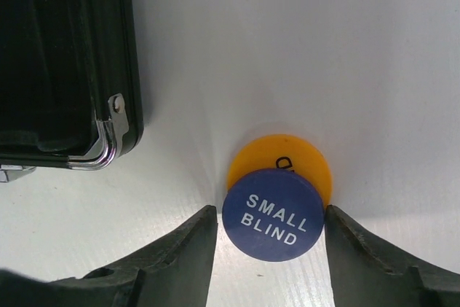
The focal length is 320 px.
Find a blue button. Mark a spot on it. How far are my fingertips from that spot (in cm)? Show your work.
Where the fingertips would meet: at (270, 211), depth ≈ 14.9 cm
Blue button: at (272, 208), depth ≈ 13.4 cm
Forward = object depth − fingertip depth = 13.4 − 14.9 = -1.5 cm
Right of the fingertips ≈ 0.1 cm
Down from the fingertips ≈ -0.3 cm
Distance = √(forward² + right² + down²) = √((-1.5)² + 0.1² + (-0.3)²) = 1.5 cm
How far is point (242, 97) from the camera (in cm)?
13.3
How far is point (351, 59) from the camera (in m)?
0.12
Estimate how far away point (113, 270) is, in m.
0.07
